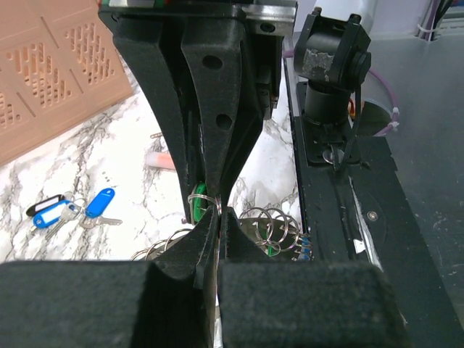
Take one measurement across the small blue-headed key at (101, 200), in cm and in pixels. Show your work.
Actual size ≈ 4.6 cm
Opposite edges: (90, 217), (110, 188)
Apparent size = √((110 - 90)² + (217 - 188)²) = 35 px
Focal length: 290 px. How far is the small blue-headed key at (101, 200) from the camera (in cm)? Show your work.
Distance from the camera = focal length · actual size / apparent size = 290 · 4.6 / 35 = 38.1 cm
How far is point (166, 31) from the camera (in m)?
0.11
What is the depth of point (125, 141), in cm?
45.1
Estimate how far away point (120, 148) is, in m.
0.44
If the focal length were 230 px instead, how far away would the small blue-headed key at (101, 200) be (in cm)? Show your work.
Distance from the camera = focal length · actual size / apparent size = 230 · 4.6 / 35 = 30.2 cm
